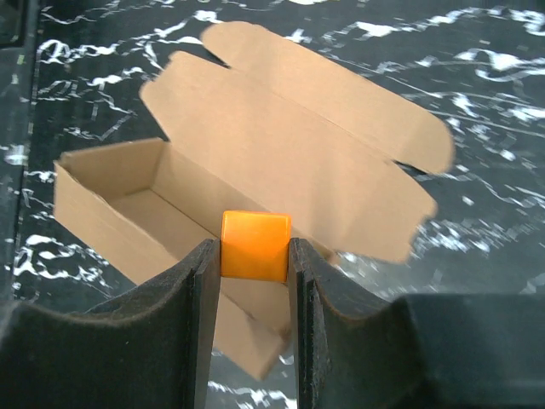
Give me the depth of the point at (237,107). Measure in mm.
approx. 307mm
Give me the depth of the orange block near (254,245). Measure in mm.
approx. 139mm
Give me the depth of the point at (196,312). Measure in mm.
approx. 103mm
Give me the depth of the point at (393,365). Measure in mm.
approx. 40mm
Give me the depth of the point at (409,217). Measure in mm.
approx. 272mm
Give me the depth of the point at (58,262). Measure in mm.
approx. 317mm
